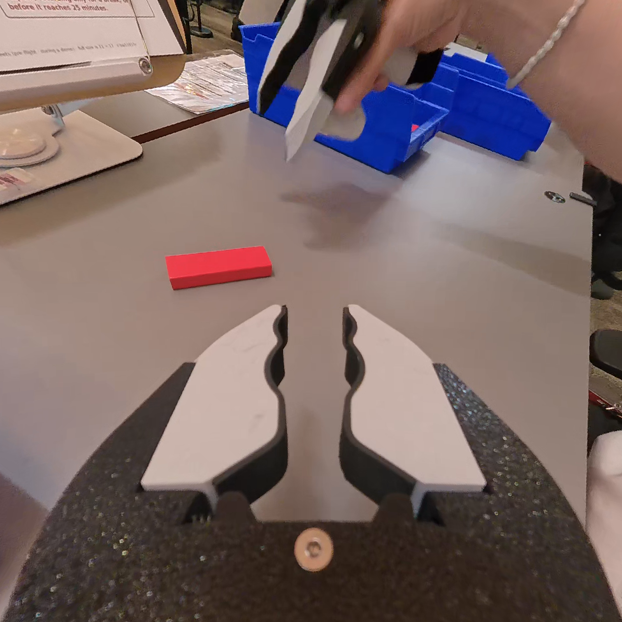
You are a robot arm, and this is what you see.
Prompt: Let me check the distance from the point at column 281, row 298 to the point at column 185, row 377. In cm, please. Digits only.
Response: 21.1

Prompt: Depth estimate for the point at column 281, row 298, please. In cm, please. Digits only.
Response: 29.6

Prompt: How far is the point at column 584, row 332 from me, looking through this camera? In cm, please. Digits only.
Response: 32.9

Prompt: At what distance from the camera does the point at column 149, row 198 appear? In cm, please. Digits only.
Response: 36.1

